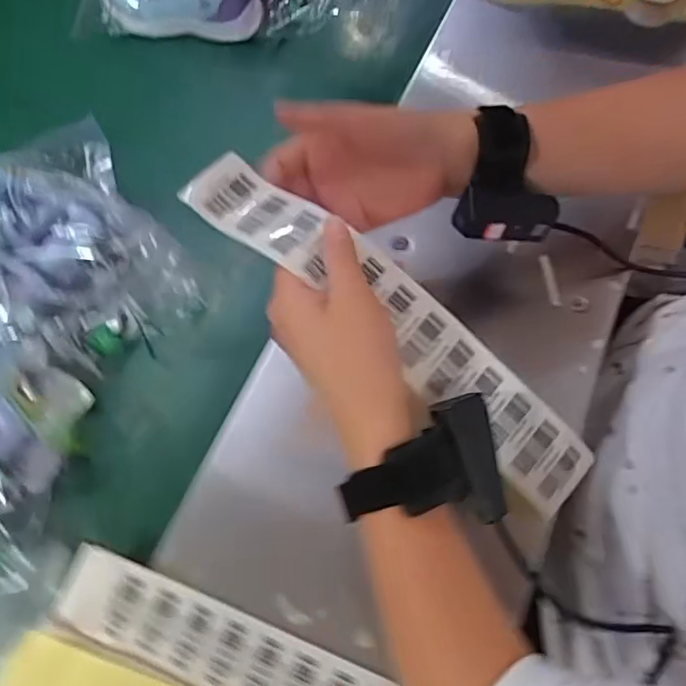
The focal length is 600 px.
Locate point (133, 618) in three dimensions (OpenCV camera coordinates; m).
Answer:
(-0.138, 0.182, 0.399)

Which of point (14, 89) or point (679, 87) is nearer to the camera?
point (679, 87)

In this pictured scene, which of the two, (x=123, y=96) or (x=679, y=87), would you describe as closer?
(x=679, y=87)

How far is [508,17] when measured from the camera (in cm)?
68.5

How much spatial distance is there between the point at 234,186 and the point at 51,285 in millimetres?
213

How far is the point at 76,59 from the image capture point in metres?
0.88

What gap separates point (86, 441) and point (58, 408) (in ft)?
0.12

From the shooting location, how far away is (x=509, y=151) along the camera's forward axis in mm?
423

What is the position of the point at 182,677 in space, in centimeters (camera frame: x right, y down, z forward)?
(-10.2, 21.3, 38.4)

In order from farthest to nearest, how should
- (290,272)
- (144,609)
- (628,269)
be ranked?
(628,269) → (144,609) → (290,272)

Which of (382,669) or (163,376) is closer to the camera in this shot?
(382,669)

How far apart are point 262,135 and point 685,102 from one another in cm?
76.3

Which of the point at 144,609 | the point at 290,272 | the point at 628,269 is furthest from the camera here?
the point at 628,269

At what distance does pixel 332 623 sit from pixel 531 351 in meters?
0.25

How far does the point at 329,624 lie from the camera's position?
397 mm

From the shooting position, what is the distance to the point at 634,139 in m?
0.43

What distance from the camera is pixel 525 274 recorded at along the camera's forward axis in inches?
21.52

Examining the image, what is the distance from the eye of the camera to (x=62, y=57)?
873 millimetres

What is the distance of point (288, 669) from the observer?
384 mm

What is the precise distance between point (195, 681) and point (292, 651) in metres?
0.06

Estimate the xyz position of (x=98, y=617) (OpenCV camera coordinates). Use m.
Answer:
(-0.161, 0.181, 0.398)

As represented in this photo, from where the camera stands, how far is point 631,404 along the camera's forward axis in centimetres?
46.1
